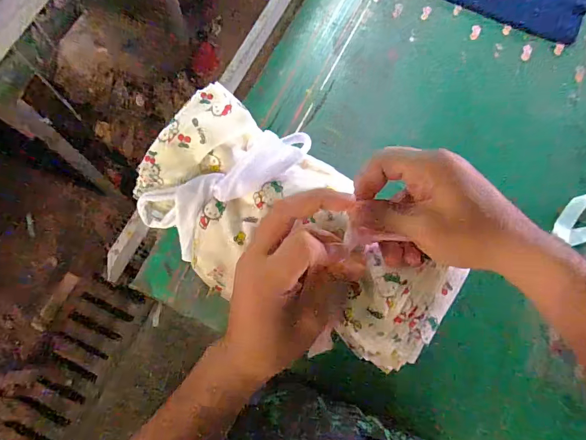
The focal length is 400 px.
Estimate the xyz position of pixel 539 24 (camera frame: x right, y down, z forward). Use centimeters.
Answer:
(46.0, -36.4, 74.1)

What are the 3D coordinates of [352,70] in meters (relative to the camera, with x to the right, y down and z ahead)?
(0.110, -0.276, 0.739)

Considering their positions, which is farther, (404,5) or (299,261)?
(404,5)

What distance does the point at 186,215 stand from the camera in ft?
1.17

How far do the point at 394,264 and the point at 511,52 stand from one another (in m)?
0.64

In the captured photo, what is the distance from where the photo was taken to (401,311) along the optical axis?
0.31m

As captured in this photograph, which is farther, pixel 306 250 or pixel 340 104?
pixel 340 104

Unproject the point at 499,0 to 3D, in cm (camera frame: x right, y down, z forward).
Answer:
(39.7, -42.1, 76.6)

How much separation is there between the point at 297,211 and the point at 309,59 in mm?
557

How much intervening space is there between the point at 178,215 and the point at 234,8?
4.267ft

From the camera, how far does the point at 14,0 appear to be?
74.8cm

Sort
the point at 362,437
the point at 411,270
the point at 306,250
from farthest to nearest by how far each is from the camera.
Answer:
the point at 362,437 → the point at 411,270 → the point at 306,250

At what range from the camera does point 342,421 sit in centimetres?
46.9

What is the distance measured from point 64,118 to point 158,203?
2.507ft

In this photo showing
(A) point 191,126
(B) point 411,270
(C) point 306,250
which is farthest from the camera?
(A) point 191,126

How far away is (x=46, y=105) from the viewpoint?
90.9 cm

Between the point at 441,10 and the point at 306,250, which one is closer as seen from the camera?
the point at 306,250

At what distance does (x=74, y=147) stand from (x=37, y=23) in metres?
0.33

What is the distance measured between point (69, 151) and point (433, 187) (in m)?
1.02

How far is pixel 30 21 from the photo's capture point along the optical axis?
756 mm

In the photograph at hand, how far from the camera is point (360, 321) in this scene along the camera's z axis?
31.5 cm

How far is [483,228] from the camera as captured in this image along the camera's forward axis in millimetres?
271

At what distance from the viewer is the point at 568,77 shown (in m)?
0.72
